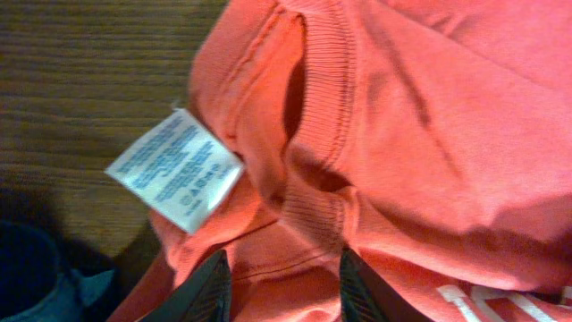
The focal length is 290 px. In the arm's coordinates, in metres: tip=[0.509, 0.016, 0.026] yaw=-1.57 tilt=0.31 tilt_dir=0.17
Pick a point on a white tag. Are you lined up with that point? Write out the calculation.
White tag: at (177, 168)
Spot straight below the gripper: (287, 241)
Offset right in the image: about -0.039 m
Offset up in the image: about 0.029 m
Image right, in the arm's axes = (cos(yaw), sin(yaw)) = (cos(-1.57), sin(-1.57)) = (0.001, -1.000)
Image up, in the arm's axes = (-sin(yaw), cos(yaw)) = (1.000, 0.001)
Move = offset right * image right + offset up * image up = -0.039 * (0.001, -1.000) + 0.029 * (1.000, 0.001) = (0.029, 0.039) m
Goal = tip + move = (0.509, 0.016) + (0.029, 0.039) = (0.538, 0.055) m
Length of the move = sqrt(0.029^2 + 0.039^2) = 0.049 m
Lined up (within 0.02 m)? 0.049 >= 0.02, so no
